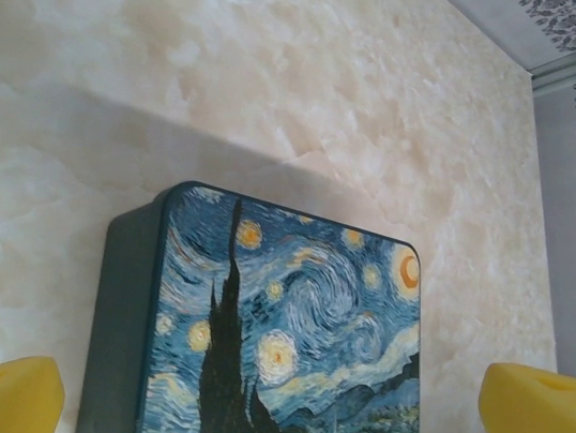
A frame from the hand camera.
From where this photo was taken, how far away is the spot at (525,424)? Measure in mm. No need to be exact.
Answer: Roughly 80 millimetres
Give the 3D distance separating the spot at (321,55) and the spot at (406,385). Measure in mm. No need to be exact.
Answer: Roughly 257 millimetres
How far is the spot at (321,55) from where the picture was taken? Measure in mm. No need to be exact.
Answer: Roughly 350 millimetres
